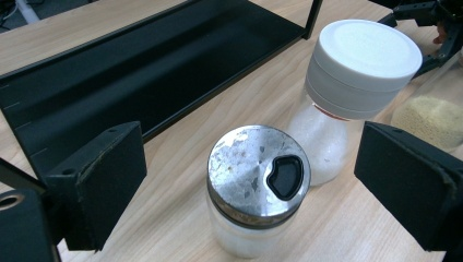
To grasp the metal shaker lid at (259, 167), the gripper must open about 5 cm.
